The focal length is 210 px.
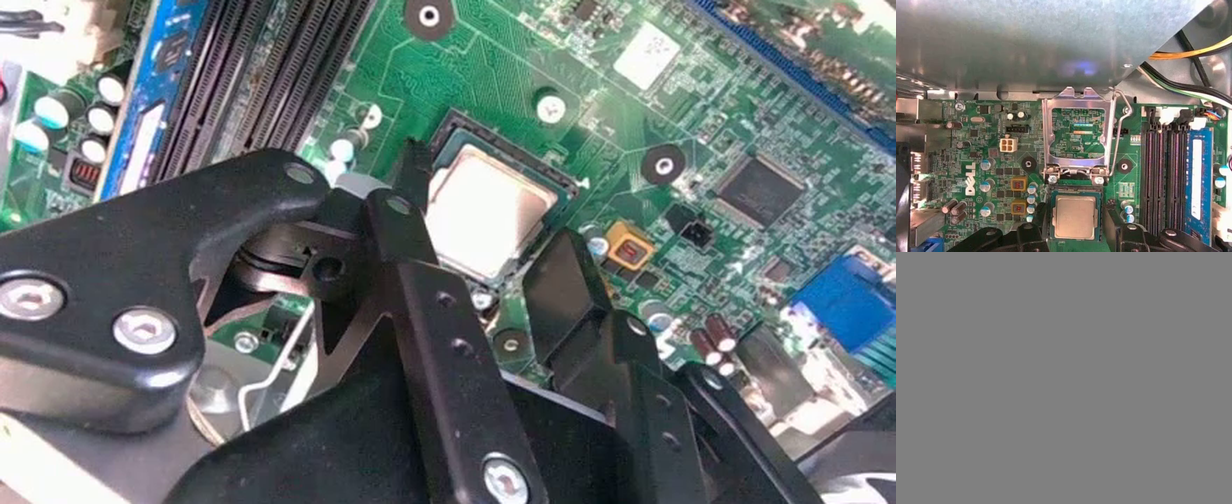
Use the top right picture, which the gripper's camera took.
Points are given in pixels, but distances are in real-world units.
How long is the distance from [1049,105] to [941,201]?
118mm

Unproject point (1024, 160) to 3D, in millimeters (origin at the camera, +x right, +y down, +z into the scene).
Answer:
(-30, 24, 163)

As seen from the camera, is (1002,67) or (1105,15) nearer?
(1105,15)

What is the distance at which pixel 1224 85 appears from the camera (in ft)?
0.557

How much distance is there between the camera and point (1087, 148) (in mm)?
163

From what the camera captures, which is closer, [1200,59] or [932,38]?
[932,38]

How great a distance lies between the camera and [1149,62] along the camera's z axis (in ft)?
0.560

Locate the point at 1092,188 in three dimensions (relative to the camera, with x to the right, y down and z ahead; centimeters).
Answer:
(2.3, 4.6, 16.0)

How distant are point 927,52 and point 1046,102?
0.233 ft

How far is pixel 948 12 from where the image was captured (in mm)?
54

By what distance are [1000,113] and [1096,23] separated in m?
0.124

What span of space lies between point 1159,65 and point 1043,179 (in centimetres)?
13.3

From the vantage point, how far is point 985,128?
0.540 feet

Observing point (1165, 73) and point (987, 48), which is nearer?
point (987, 48)

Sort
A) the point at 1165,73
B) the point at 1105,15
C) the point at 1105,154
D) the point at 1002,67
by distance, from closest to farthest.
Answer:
the point at 1105,15 < the point at 1002,67 < the point at 1105,154 < the point at 1165,73

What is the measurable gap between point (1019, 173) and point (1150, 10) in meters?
0.142

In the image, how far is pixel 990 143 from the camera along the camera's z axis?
0.165 meters

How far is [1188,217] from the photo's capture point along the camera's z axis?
0.490ft

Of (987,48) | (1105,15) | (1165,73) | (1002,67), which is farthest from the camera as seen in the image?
(1165,73)

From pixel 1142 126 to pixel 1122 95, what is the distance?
40mm

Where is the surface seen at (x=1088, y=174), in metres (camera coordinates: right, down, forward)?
(0.019, 0.035, 0.158)

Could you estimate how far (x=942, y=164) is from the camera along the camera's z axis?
16.5 centimetres

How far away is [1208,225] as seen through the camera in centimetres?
12.9
